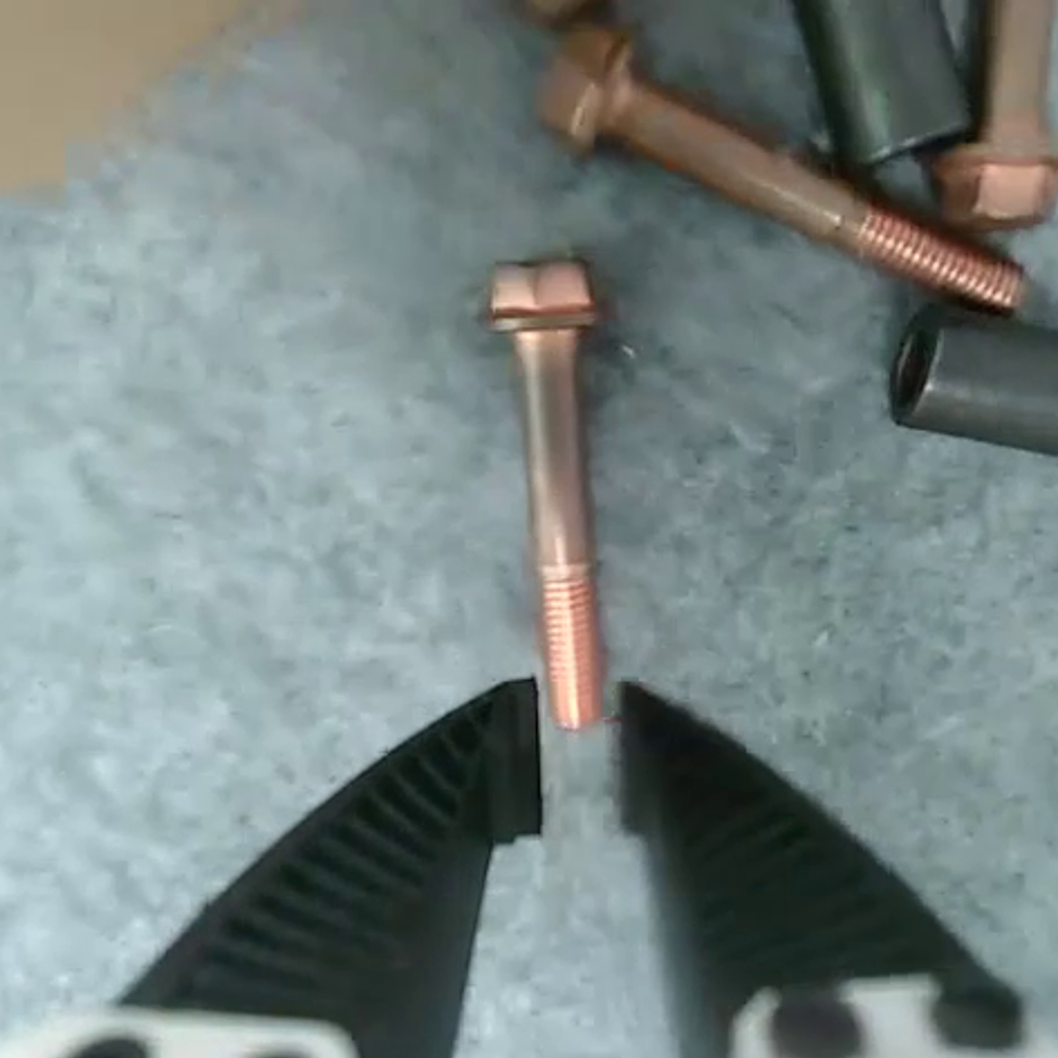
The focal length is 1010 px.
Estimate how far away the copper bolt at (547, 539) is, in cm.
16.5
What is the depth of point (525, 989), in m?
0.189
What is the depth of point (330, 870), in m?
0.098
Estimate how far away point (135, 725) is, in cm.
17.9
